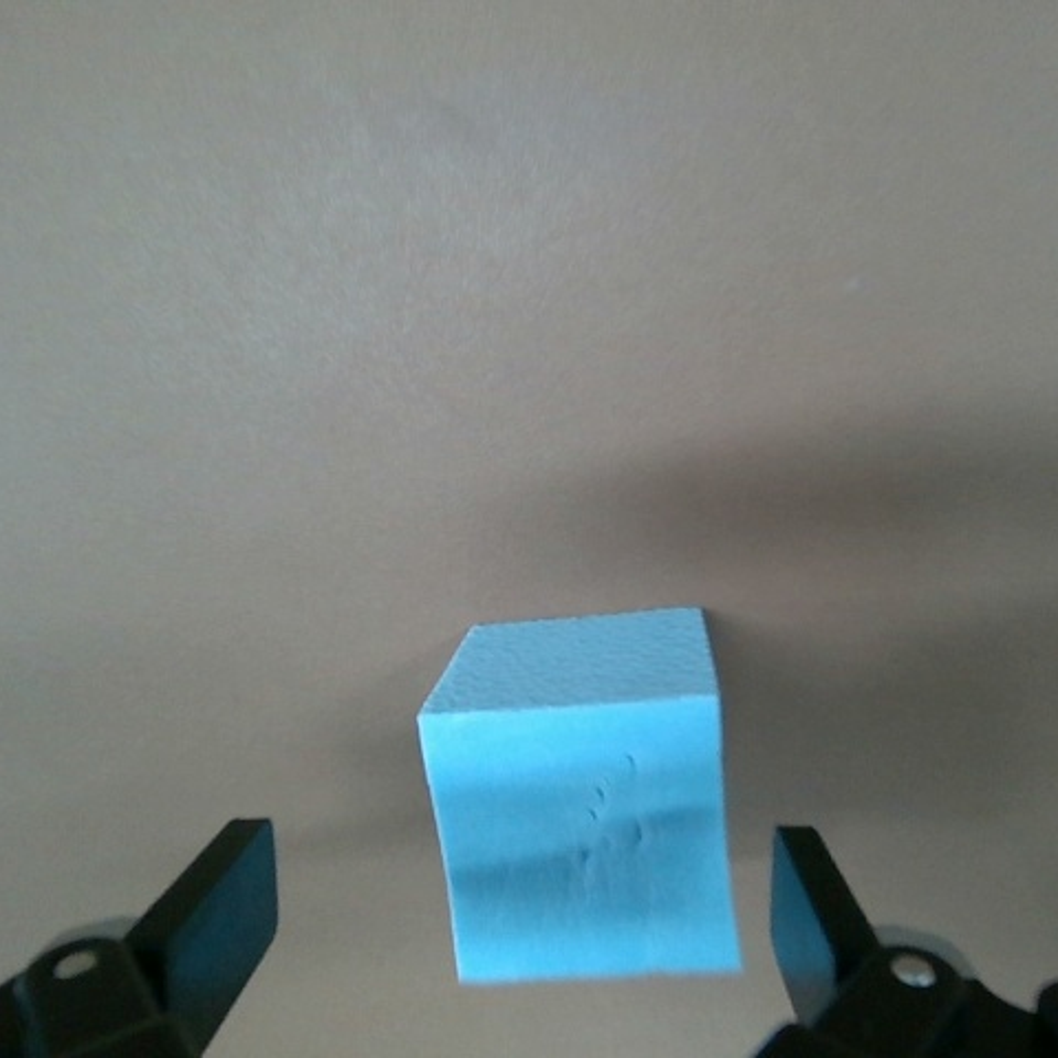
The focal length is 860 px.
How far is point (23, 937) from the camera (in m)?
0.249
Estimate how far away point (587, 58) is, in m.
0.194
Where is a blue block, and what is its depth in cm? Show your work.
Location: (569, 732)
Endpoints: (434, 811), (722, 788)
Apparent span = √((722 - 434)² + (811 - 788)²) = 289 px
Physical span ≈ 5.3 cm
Distance = focal length × physical span / apparent span = 860 × 5.3 / 289 = 15.8 cm
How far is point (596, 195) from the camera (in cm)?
20.0
